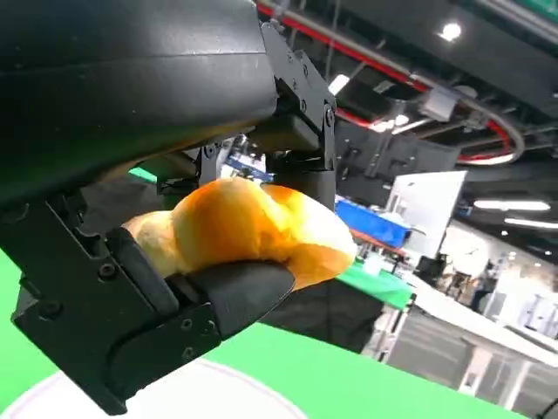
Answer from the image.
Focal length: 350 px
What is the distance between the camera and the spot at pixel (x=357, y=158)? Answer: 247.7 centimetres
Looking at this photo, is the spot at pixel (x=487, y=404) farther from the camera than the plate seen at (x=175, y=397)? Answer yes or no. Answer: yes
Tell me the distance between the plate seen at (x=175, y=397) and the spot at pixel (x=412, y=154). Answer: 226.9 centimetres
closer one? the spot at pixel (x=221, y=382) / the spot at pixel (x=466, y=364) Answer: the spot at pixel (x=221, y=382)
Tell me the distance from the camera to the spot at pixel (x=49, y=405). Answer: 19.1 centimetres
how far away is the spot at pixel (x=357, y=309) from the camera in this shot Answer: 96.8 centimetres
